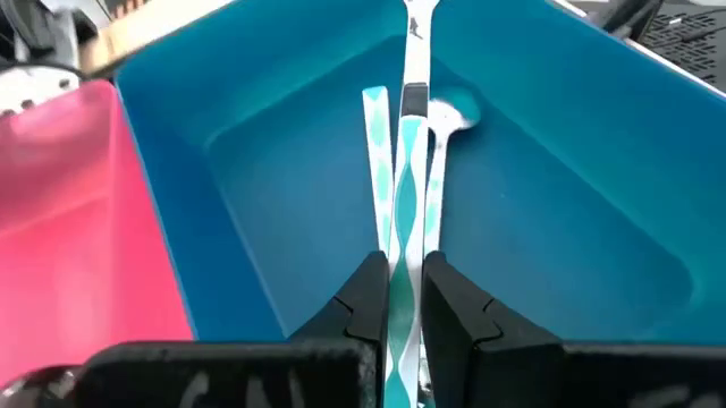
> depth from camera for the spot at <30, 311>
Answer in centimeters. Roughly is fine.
21
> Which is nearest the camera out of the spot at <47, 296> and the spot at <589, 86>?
spot at <589, 86>
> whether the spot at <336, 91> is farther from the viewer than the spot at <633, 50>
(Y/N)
Y
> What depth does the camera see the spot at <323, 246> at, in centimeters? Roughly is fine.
20
